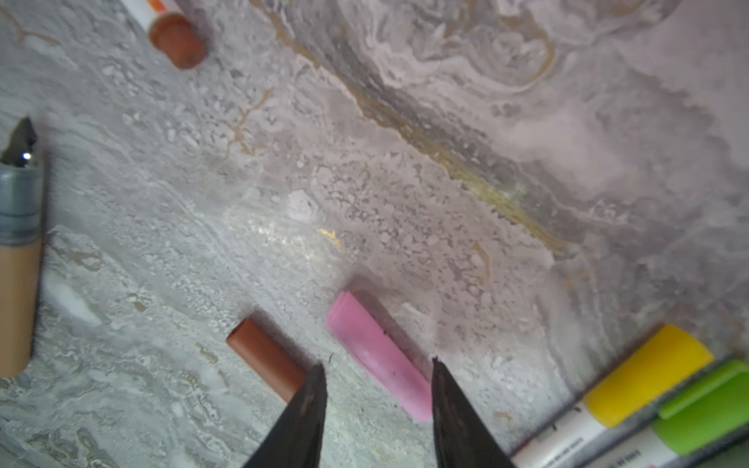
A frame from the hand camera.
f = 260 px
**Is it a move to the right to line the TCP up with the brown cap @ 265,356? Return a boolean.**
False

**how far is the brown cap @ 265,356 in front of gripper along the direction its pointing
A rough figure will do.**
~1cm.

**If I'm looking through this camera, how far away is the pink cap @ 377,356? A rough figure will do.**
~9cm.

